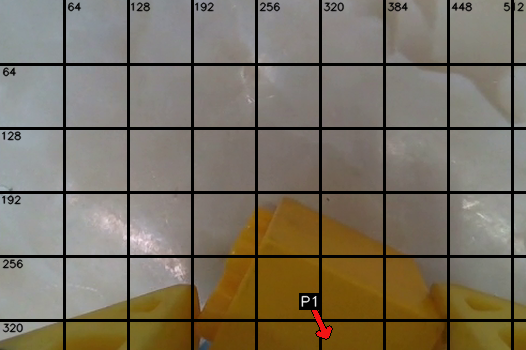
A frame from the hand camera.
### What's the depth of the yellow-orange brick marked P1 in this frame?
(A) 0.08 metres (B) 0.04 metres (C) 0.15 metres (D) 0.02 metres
(A) 0.08 metres

